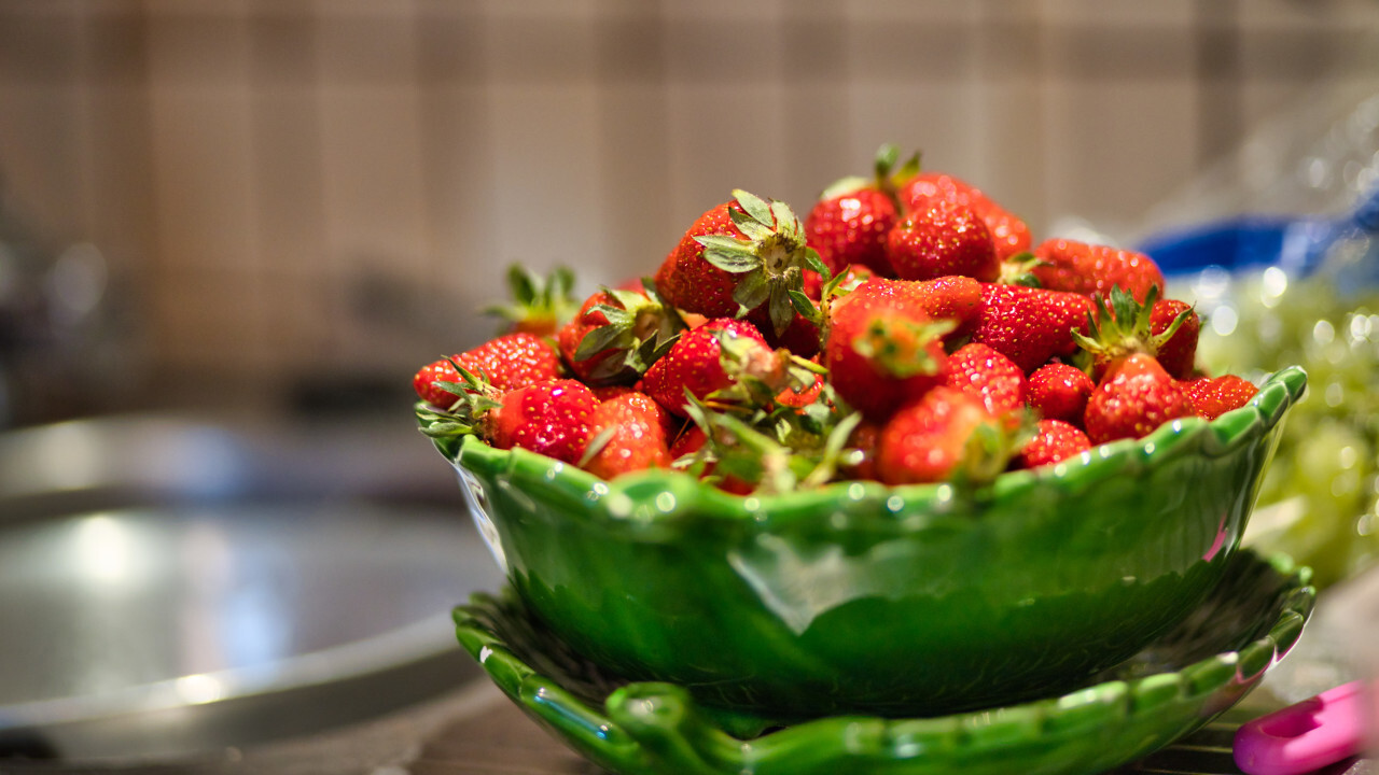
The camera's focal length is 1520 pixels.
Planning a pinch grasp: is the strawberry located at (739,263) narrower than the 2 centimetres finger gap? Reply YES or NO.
NO.
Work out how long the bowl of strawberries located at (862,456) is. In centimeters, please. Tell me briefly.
I'd put the bowl of strawberries located at (862,456) at 17.9 centimetres.
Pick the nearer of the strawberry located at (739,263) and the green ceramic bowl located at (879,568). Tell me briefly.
That's the green ceramic bowl.
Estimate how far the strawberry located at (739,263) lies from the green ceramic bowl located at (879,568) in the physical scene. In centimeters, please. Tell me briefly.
I get 9.0 centimetres.
